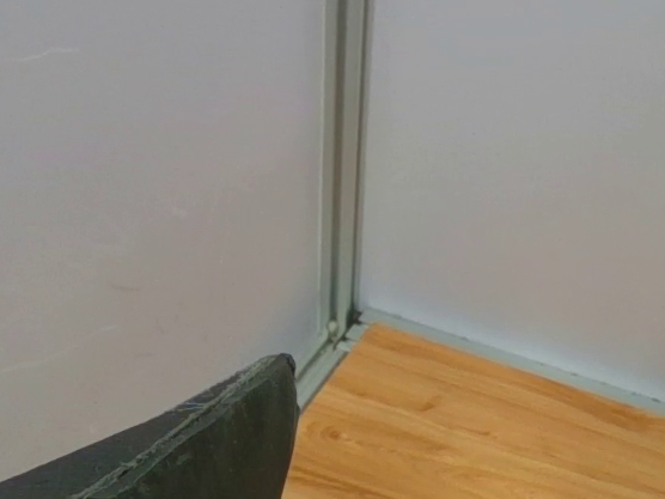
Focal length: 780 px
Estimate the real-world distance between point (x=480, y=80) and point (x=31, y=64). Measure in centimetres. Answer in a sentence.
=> Taking depth into account, point (x=480, y=80) and point (x=31, y=64) are 35.9 centimeters apart.
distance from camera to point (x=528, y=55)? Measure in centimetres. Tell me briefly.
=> The distance from the camera to point (x=528, y=55) is 62.8 centimeters.
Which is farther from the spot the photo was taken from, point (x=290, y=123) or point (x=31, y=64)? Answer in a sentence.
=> In terms of distance to the camera, between point (x=290, y=123) and point (x=31, y=64) the larger belongs to point (x=290, y=123).
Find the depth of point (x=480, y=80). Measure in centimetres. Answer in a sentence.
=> The estimated depth of point (x=480, y=80) from the camera is 65.9 centimeters.
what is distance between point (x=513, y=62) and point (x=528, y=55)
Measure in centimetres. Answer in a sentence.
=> Measured in 3D, the distance from point (x=513, y=62) to point (x=528, y=55) is 1.4 centimeters.
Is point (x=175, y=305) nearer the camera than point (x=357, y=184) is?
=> yes
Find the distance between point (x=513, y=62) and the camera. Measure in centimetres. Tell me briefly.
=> The depth of point (x=513, y=62) is 63.6 centimeters.
